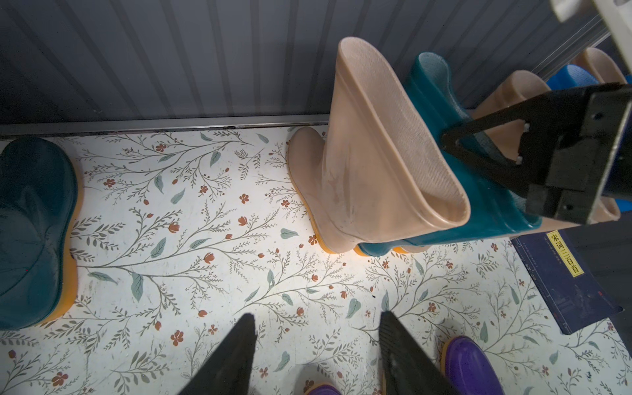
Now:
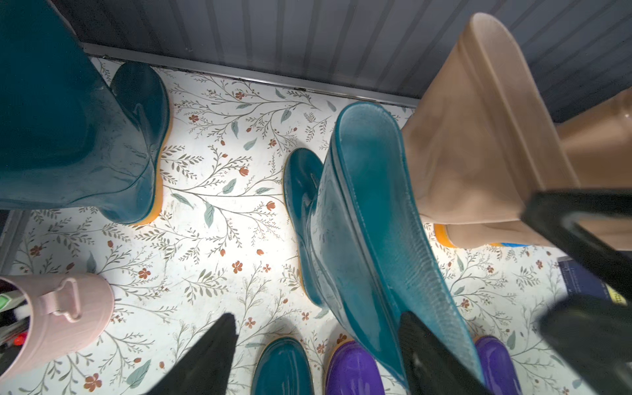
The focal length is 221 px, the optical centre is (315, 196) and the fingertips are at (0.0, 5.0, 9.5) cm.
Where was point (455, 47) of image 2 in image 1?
[337, 74]
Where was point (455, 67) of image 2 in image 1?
[338, 94]
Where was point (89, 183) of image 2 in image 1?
out of view
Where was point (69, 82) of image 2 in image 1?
out of view
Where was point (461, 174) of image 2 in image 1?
[369, 194]
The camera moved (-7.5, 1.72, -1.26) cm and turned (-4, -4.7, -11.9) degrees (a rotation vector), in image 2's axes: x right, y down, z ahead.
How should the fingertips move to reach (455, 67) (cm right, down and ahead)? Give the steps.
Same point in image 1: (338, 94)
Lens distortion: small
Corrected for the turn = (338, 94) rotated by (4, 4.7, 11.9) degrees = (381, 82)
Shift in x = 381 - 455 = -74 px
Pixels from centre = 381 - 315 = 66 px
Depth = (focal length * move right - pixels from centre * move ahead) / shift = (221 * (-7.5) - 66 * (-1.26)) / (-74) = (-1657.5 - (-83.16)) / (-74) = -1574.34 / (-74) = 21.3 cm
Right of the camera ~ 13.4 cm
Down from the camera ~ -11.6 cm
From the fingertips = (right, down, depth) - fingertips = (13.4, -11.6, 21.3) - (0.0, 5.0, 9.5) = (13.4, -16.6, 11.8) cm
Would the fingertips close on that exact spot? no
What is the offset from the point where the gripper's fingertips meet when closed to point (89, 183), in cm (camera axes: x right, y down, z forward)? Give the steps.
Same point in image 1: out of view, so can't triangulate
Estimated depth ~ 20.4 cm
Right of the camera = (x - centre x) * depth / focal length = (89 - 315) * 20.4 / 221 = -20.9 cm
Down from the camera = (y - centre y) * depth / focal length = (183 - 196) * 20.4 / 221 = -1.2 cm
From the fingertips = (right, down, depth) - fingertips = (-20.9, -1.2, 20.4) - (0.0, 5.0, 9.5) = (-20.9, -6.2, 10.9) cm
Would the fingertips close on that exact spot? no
